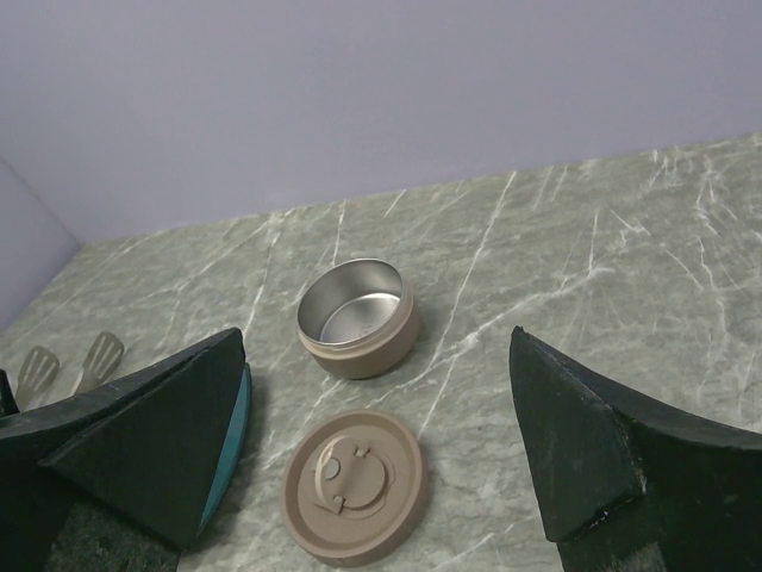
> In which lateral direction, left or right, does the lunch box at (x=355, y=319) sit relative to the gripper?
For the lunch box at (x=355, y=319), it's left.
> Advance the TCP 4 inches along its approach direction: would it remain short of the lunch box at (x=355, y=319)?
yep
